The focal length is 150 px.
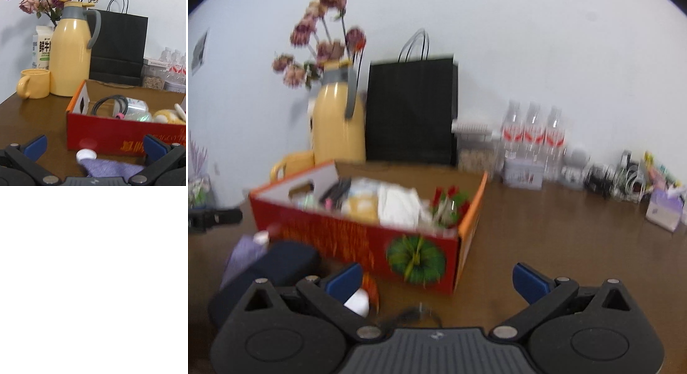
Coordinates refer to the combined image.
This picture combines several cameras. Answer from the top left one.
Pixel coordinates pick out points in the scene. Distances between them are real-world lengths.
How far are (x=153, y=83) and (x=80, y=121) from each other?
49.6 centimetres

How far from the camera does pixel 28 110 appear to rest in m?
0.360

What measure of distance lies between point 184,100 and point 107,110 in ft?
0.832

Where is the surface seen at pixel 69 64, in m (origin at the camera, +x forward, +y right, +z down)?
(0.456, -0.072, -0.089)

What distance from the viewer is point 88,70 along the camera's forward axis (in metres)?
0.506

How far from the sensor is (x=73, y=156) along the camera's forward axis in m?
0.225

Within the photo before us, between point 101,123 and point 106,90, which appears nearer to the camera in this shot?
point 101,123

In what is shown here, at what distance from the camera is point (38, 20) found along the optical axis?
0.645 m

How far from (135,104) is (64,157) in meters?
0.211

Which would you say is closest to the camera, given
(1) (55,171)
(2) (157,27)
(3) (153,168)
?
(3) (153,168)

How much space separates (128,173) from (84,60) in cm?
37.2

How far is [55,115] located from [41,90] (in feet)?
0.408

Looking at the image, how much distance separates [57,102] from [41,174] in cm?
38.3

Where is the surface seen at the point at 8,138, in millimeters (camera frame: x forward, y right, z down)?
(240, -158, 83)

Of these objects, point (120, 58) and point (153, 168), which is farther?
point (120, 58)

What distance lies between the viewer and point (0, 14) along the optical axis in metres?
0.618

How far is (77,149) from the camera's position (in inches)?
9.19

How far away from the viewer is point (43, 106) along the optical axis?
15.48 inches

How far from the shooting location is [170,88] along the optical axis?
621mm

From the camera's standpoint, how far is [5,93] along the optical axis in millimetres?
744

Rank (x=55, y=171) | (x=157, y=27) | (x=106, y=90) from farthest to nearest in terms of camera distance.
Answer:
(x=157, y=27) > (x=106, y=90) > (x=55, y=171)

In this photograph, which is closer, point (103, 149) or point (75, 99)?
point (103, 149)

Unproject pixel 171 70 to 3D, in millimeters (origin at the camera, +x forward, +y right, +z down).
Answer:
(682, 391, -116)
